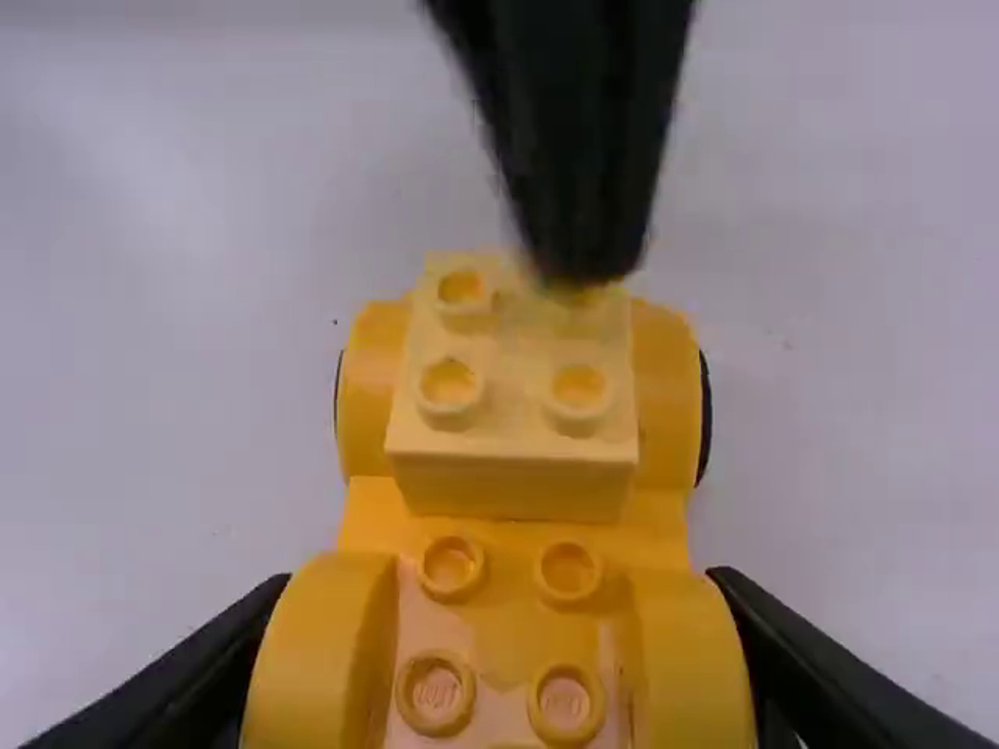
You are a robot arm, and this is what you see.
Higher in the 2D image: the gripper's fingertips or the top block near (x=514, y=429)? In the 2D image, the top block near (x=514, y=429) appears higher than the gripper's fingertips.
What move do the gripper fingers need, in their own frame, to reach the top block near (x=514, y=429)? 0.1 centimeters to the right, 3.3 centimeters up and 0.2 centimeters back, gripper frame.
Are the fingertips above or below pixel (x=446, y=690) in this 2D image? In the 2D image, the fingertips are above pixel (x=446, y=690).
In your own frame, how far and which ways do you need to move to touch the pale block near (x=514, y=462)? Go 0.1 centimeters to the right, 2.9 centimeters up and 0.4 centimeters back.
